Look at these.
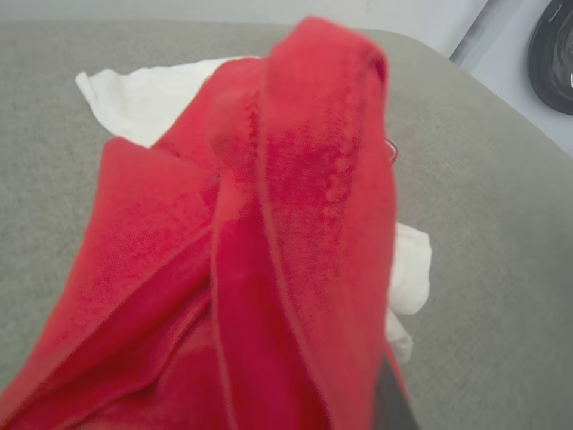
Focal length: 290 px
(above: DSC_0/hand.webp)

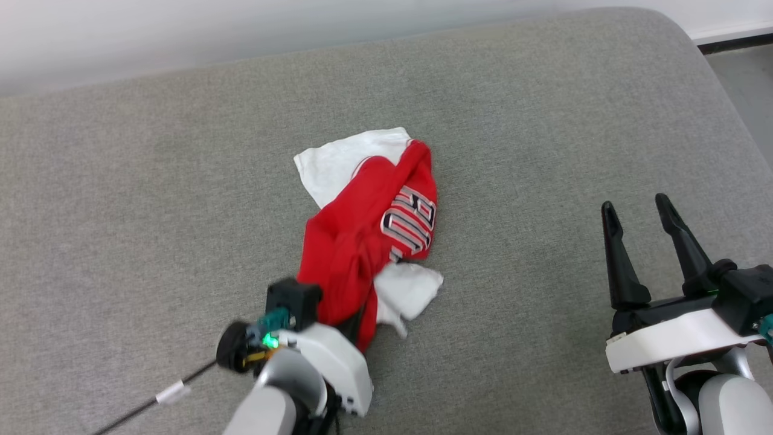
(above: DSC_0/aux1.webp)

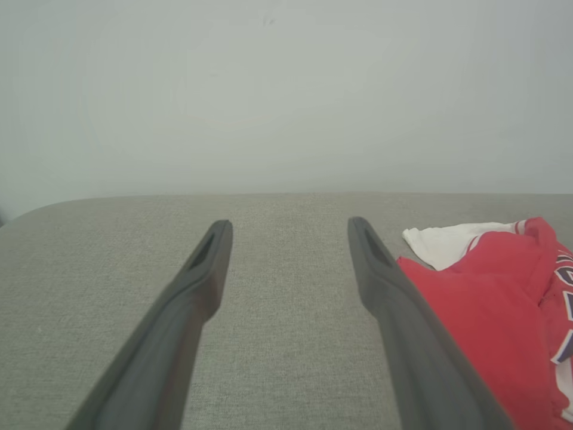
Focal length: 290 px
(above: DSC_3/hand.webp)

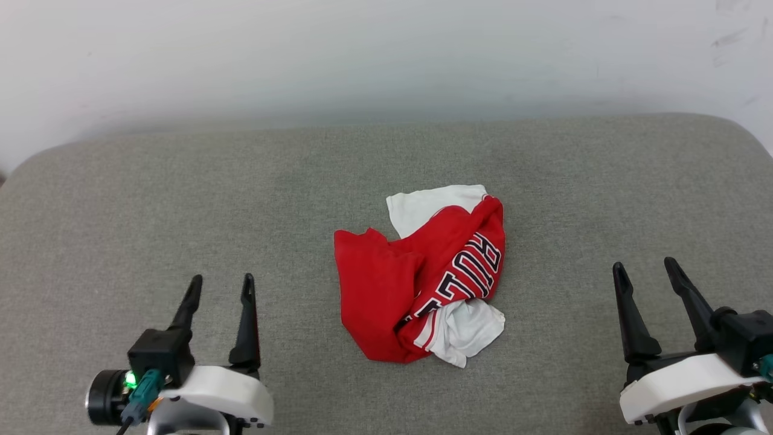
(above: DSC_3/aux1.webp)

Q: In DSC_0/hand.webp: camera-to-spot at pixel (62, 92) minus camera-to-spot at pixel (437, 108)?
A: -12.9 cm
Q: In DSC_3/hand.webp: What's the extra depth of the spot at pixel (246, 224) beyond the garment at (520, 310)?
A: 20.1 cm
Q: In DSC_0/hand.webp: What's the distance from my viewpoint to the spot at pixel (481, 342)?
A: 16.4 cm
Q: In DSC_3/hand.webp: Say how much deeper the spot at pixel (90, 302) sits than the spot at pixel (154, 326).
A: 21.8 cm
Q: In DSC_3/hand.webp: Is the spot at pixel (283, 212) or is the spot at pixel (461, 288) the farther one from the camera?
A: the spot at pixel (283, 212)
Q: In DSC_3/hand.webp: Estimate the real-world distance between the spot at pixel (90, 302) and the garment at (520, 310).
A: 36.5 cm
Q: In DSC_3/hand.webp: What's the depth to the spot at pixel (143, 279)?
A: 30.9 cm
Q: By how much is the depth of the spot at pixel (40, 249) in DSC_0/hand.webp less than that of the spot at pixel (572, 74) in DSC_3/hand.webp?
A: 42.0 cm
